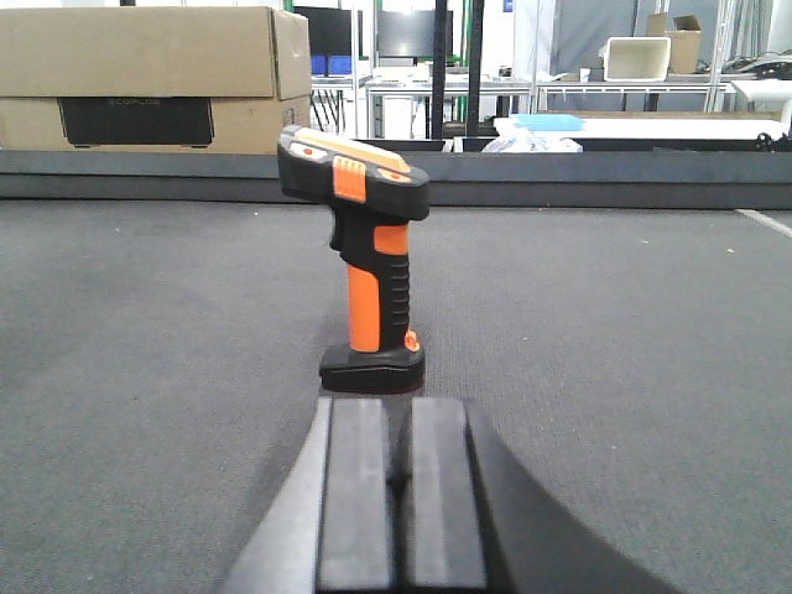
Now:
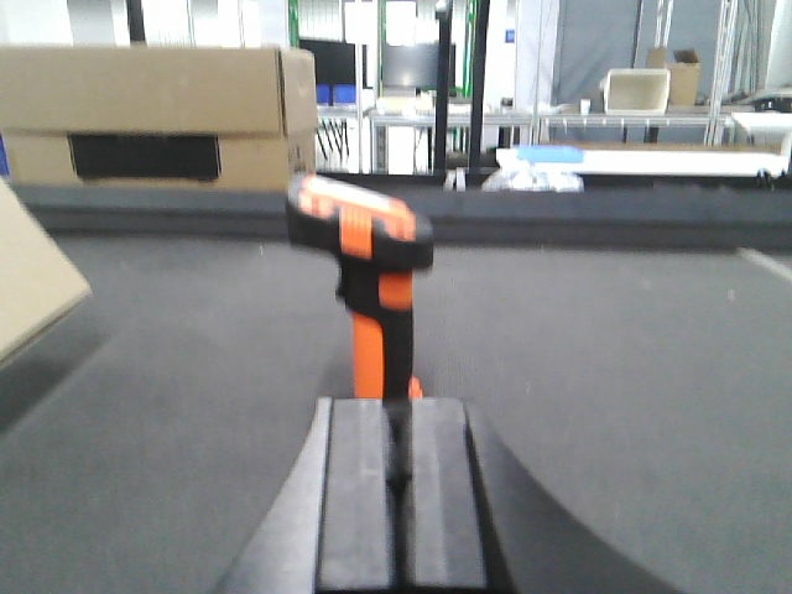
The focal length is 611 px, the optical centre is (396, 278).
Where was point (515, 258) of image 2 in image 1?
[513, 218]
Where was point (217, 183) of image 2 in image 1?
[210, 147]
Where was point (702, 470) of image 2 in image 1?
[699, 413]
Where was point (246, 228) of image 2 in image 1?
[241, 192]
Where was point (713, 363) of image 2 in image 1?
[711, 313]
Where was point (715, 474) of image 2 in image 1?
[713, 416]
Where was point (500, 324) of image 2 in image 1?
[497, 280]
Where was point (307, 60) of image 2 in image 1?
[300, 20]
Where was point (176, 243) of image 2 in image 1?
[170, 207]
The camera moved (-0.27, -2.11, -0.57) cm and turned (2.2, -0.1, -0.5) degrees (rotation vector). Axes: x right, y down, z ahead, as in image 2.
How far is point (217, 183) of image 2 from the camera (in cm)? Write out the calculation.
In image 1: (210, 147)
Lens distortion: small
Without the rotation = (210, 147) rotated by (-2.2, 0.1, 0.5) degrees = (214, 170)
Shift in y = 170 - 183 = -13 px
Pixels from centre = 170 - 278 = -108 px
Depth = (focal length * move down - pixels from centre * move ahead) / shift = (611 * (-2.11) - (-108) * (-0.57)) / (-13) = (-1289.21 - 61.56) / (-13) = -1350.77 / (-13) = 103.9 cm
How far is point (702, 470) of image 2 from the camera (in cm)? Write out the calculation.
In image 1: (699, 413)
Lens distortion: small
Without the rotation = (699, 413) rotated by (-2.2, 0.1, 0.5) degrees = (702, 441)
Shift in y = 441 - 470 = -29 px
Pixels from centre = 441 - 278 = 163 px
Depth = (focal length * move down - pixels from centre * move ahead) / shift = (611 * (-2.11) - 163 * (-0.57)) / (-29) = (-1289.21 - (-92.91)) / (-29) = -1196.3 / (-29) = 41.3 cm
